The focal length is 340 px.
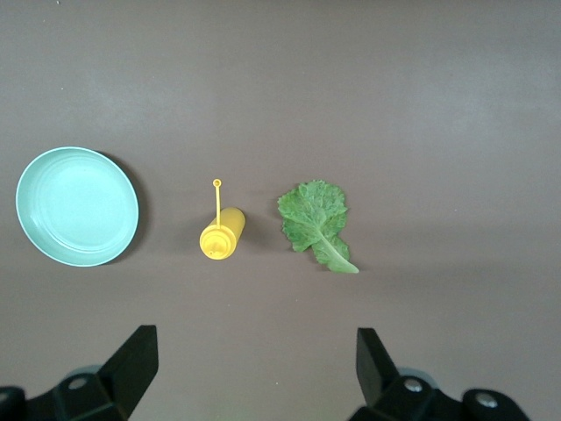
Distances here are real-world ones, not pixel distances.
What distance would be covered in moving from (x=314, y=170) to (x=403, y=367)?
402 millimetres

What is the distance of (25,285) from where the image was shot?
0.60 meters

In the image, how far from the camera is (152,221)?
57.6 cm

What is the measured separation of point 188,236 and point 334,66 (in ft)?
1.21

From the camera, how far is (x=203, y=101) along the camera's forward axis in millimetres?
542

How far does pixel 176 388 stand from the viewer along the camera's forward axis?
633 millimetres

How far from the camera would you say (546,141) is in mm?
553

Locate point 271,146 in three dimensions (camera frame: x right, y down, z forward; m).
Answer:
(-0.019, -0.108, 0.555)

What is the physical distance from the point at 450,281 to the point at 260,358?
0.37 m

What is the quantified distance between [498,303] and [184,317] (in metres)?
0.56

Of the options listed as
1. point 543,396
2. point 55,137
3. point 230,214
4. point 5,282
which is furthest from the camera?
point 543,396

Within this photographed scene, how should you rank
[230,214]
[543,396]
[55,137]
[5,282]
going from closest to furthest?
[230,214]
[55,137]
[5,282]
[543,396]

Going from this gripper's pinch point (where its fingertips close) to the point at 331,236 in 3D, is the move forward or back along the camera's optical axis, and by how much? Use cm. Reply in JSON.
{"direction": "forward", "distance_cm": 40.3}

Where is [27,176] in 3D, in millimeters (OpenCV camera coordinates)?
(-411, -57, 542)

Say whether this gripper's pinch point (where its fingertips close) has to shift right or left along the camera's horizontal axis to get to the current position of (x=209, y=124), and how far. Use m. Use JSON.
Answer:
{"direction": "left", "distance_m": 0.107}

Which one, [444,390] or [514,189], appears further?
[444,390]

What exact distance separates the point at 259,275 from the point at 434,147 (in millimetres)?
363

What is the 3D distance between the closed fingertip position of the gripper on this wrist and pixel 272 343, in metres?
0.49

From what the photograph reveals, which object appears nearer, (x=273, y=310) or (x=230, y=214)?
(x=230, y=214)

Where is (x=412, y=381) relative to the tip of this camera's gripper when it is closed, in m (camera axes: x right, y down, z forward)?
(0.051, -0.007, -0.060)

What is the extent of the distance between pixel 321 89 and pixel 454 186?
0.27 m

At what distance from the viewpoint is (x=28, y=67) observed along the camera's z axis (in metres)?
0.53

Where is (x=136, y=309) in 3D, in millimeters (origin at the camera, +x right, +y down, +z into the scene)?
(-262, 174, 605)

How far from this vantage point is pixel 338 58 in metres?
0.53

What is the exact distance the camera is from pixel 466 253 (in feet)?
1.92

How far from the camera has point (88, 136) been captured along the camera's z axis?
0.55 meters

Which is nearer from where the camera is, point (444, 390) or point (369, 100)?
point (369, 100)
